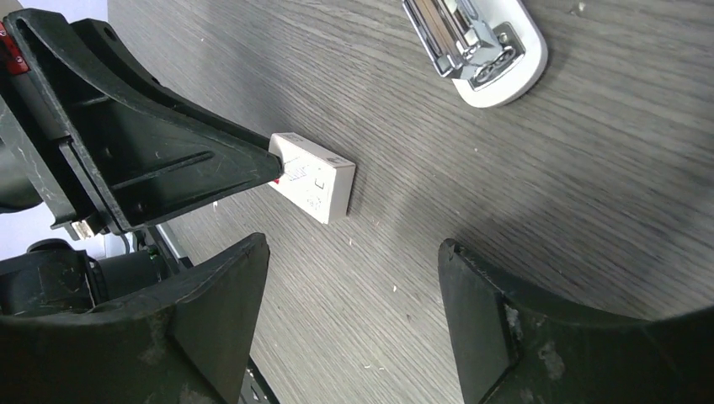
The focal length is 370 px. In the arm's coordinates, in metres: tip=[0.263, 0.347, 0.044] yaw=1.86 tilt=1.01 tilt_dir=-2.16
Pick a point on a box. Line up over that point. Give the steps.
Box: pixel (313, 184)
Spot straight below the gripper: (397, 232)
Offset right in the picture ~ -0.040 m
Offset up in the picture ~ 0.019 m
Picture right, in the arm's axes = (cos(yaw), sin(yaw)) = (cos(1.86), sin(1.86)) = (-0.285, 0.958)
Picture up, in the arm's axes = (-sin(yaw), cos(yaw)) = (-0.958, -0.285)
Move = offset right * picture right + offset up * picture up = -0.040 * (-0.285, 0.958) + 0.019 * (-0.958, -0.285) = (-0.007, -0.044) m
Target = tip + move = (0.263, 0.347) + (-0.007, -0.044) = (0.256, 0.303) m
Length of the move = sqrt((-0.007)**2 + (-0.044)**2) = 0.045 m
Already lined up (within 0.02 m)? 0.045 >= 0.02, so no
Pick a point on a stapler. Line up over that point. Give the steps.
Stapler: pixel (479, 34)
Spot straight below the gripper: (397, 232)
Offset right in the picture ~ 0.052 m
Offset up in the picture ~ 0.071 m
Picture right, in the arm's axes = (cos(yaw), sin(yaw)) = (cos(1.86), sin(1.86)) = (-0.285, 0.958)
Picture up, in the arm's axes = (-sin(yaw), cos(yaw)) = (-0.958, -0.285)
Move = offset right * picture right + offset up * picture up = 0.052 * (-0.285, 0.958) + 0.071 * (-0.958, -0.285) = (-0.083, 0.030) m
Target = tip + move = (0.263, 0.347) + (-0.083, 0.030) = (0.180, 0.377) m
Length of the move = sqrt((-0.083)**2 + 0.030**2) = 0.088 m
Already lined up (within 0.02 m)? 0.088 >= 0.02, so no
